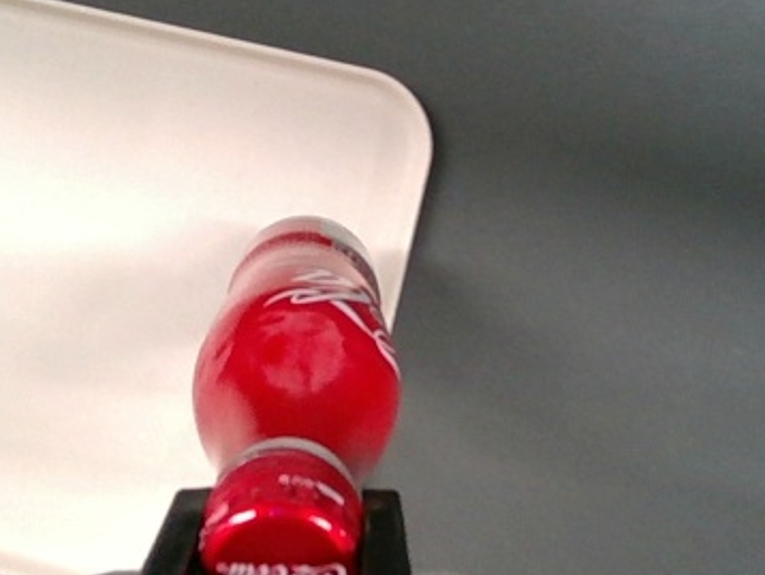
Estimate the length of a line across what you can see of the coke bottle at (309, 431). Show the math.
Actual size ≈ 4.2 cm
Edges: (199, 431), (389, 431)
Apparent size = 389 − 199 = 190 px
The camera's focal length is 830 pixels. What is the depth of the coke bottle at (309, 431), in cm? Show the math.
Depth = focal length × actual size / apparent size = 830 × 4.2 / 190 = 18.3 cm
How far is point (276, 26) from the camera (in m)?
0.371
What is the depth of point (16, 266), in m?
0.382
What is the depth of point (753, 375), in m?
0.373
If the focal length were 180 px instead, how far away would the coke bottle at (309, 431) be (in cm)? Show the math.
Depth = focal length × actual size / apparent size = 180 × 4.2 / 190 = 4.0 cm
